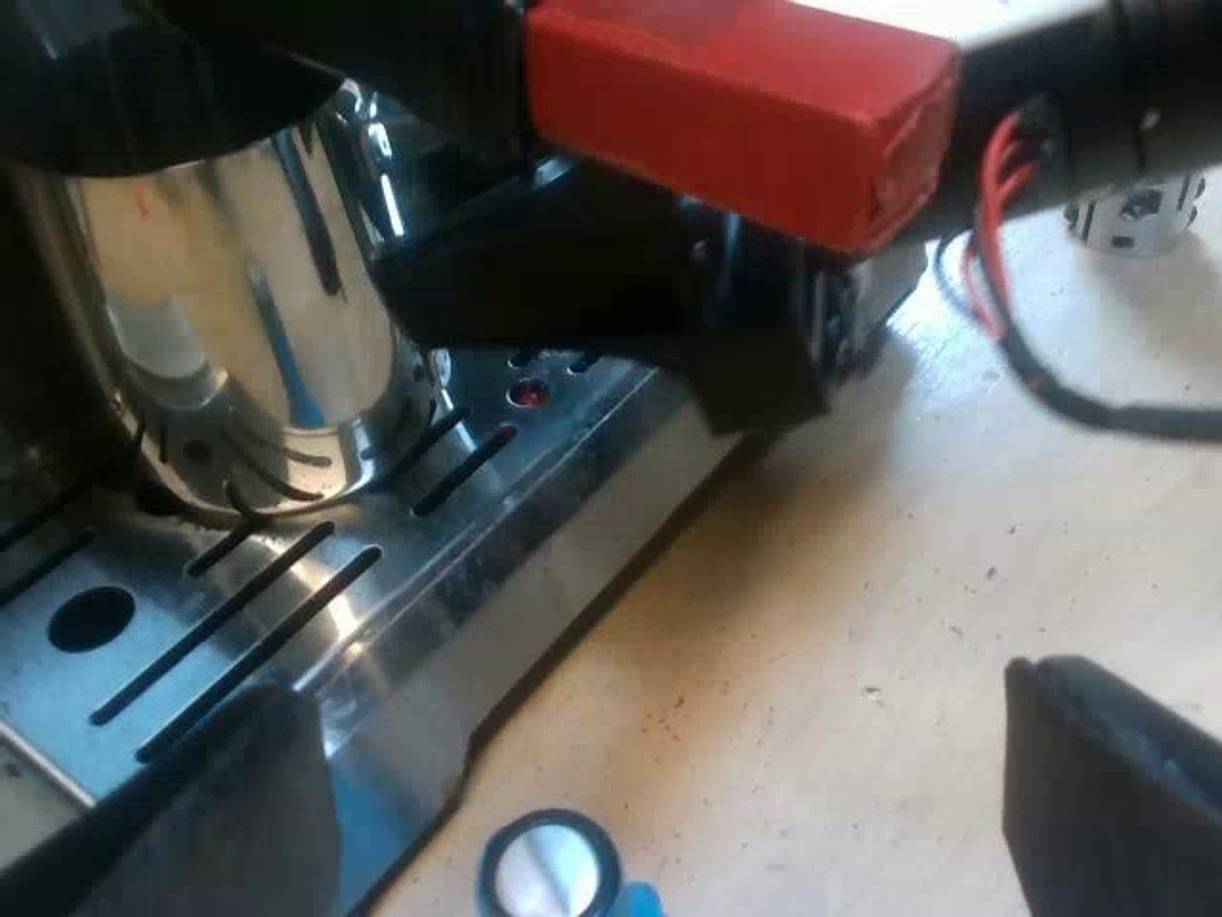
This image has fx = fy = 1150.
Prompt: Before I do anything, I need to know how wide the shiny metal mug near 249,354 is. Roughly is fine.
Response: I'd put it at 7 centimetres.

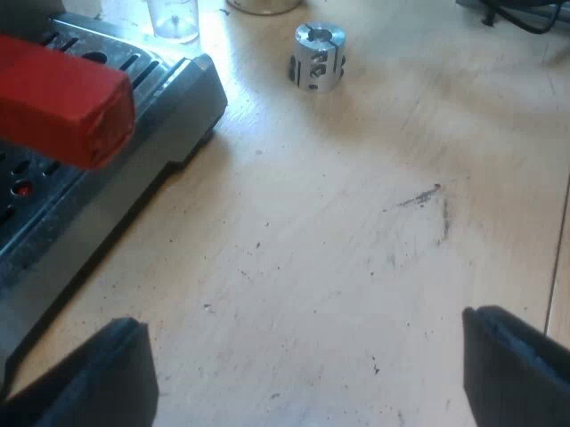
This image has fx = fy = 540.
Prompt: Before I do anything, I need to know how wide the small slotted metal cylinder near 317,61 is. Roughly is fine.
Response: I'd put it at 4 centimetres.

